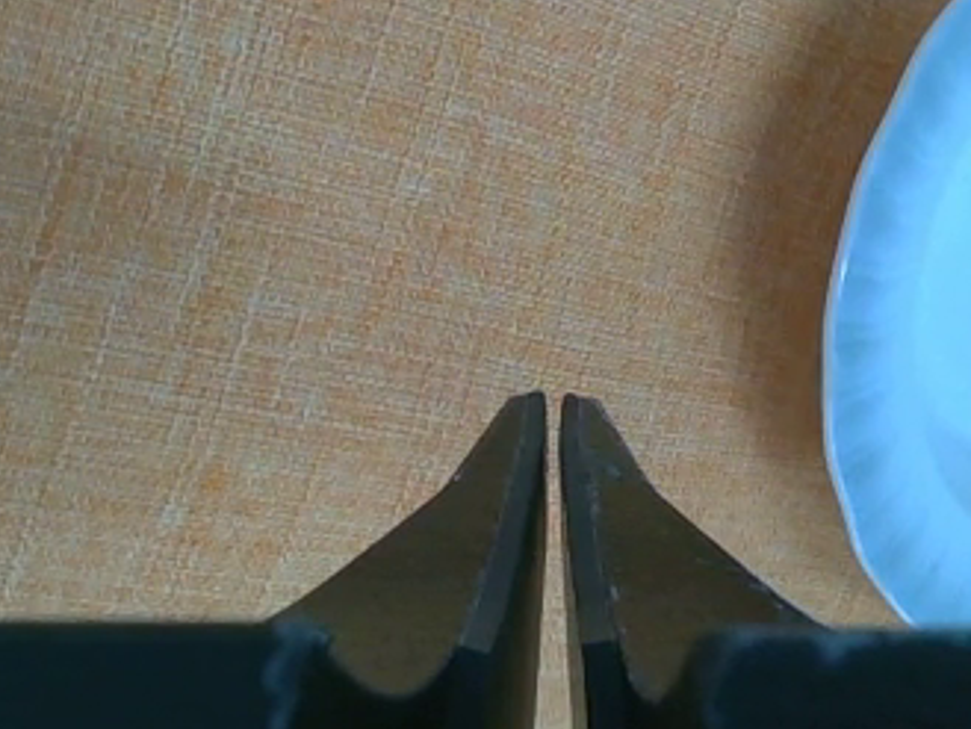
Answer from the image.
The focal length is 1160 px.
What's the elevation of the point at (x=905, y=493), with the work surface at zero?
3.2 centimetres
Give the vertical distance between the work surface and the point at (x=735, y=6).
0.0 centimetres
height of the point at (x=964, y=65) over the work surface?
3.2 centimetres
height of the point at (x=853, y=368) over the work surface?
3.6 centimetres
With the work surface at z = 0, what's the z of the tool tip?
9.3 centimetres
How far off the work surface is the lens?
21.8 centimetres
